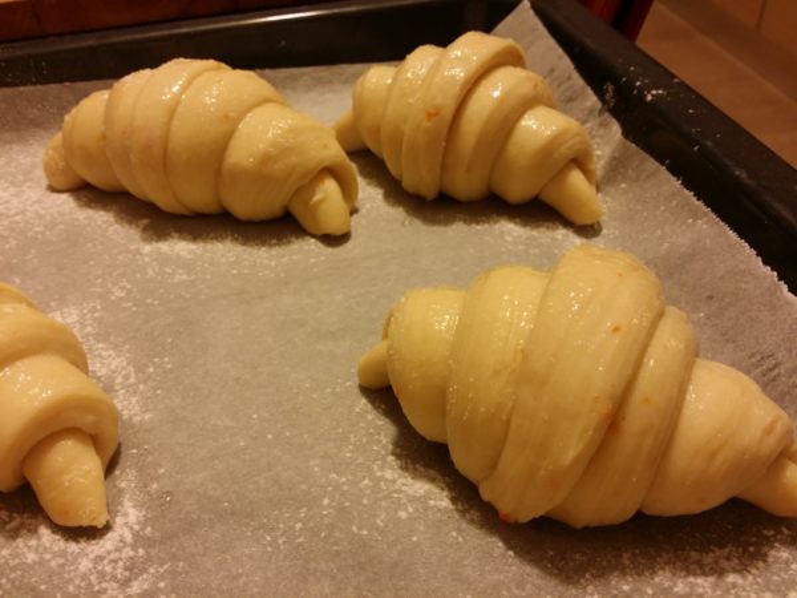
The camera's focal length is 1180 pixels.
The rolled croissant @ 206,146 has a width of 0.057 m.
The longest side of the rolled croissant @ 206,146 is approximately 0.110 m.
